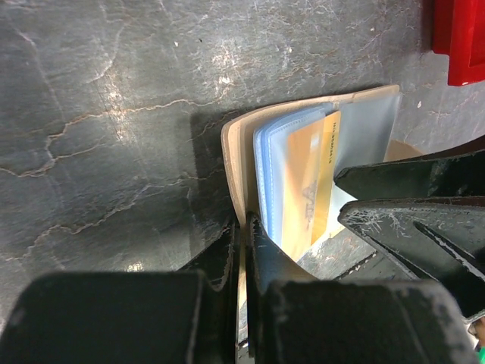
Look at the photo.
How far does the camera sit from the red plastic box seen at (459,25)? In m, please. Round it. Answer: 0.18 m
